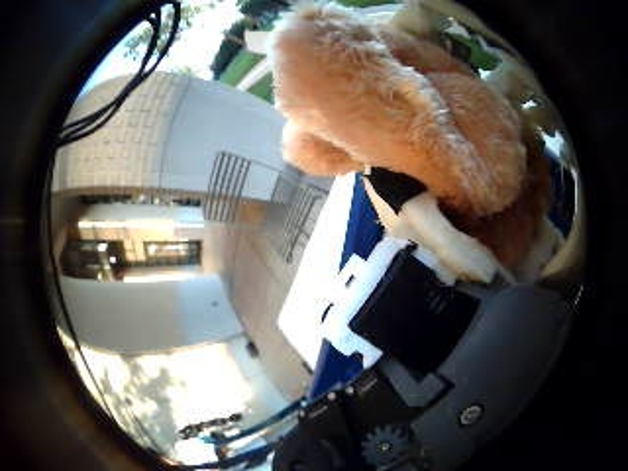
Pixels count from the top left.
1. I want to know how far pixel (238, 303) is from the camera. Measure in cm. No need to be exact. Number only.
278
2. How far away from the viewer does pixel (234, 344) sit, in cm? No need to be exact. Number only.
232
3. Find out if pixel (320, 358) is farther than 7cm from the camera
yes
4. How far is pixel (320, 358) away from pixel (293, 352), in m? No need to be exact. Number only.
2.00
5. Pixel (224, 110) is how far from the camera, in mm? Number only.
749
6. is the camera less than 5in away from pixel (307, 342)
no
